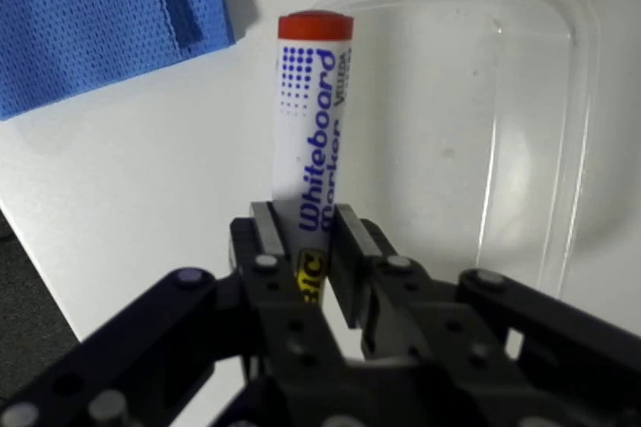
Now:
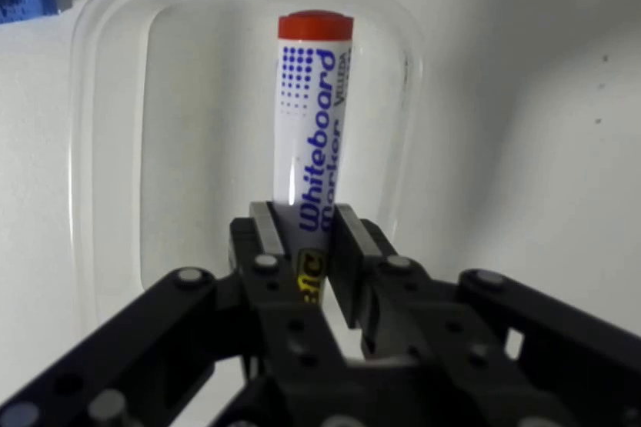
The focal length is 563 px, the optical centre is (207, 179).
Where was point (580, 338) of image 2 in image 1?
on the gripper
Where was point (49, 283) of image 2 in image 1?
hidden
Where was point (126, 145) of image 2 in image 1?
hidden
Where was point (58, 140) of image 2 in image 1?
[239, 151]
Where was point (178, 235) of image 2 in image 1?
hidden
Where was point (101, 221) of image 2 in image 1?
hidden
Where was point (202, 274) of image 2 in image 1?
on the gripper
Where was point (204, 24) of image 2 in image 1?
[362, 31]
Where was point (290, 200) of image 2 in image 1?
moved
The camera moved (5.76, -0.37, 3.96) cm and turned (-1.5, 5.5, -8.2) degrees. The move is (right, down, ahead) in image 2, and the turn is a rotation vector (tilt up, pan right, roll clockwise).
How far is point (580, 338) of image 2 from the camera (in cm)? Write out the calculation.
Match in image 1: it moves with the camera, so can't triangulate
Depth ≈ 10.6 cm
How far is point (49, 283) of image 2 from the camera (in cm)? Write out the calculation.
Match in image 1: hidden, so can't triangulate
Depth ≈ 28.0 cm
